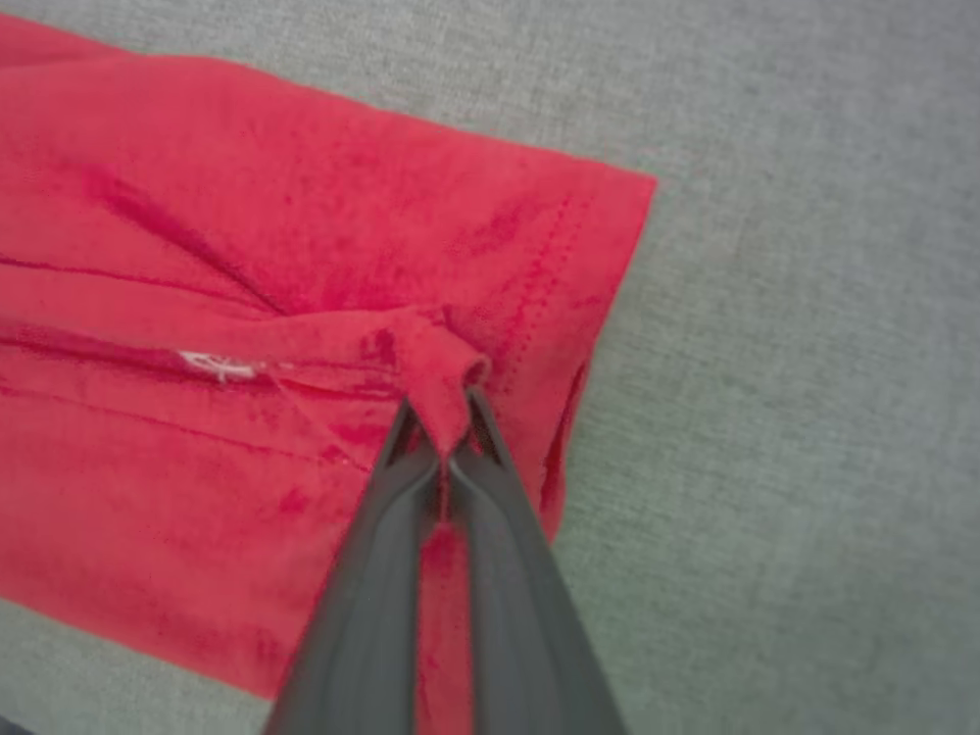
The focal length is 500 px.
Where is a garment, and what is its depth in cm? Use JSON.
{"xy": [148, 258], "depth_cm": 11.9}
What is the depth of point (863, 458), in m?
0.11
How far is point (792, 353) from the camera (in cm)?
11.1
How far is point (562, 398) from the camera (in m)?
0.11
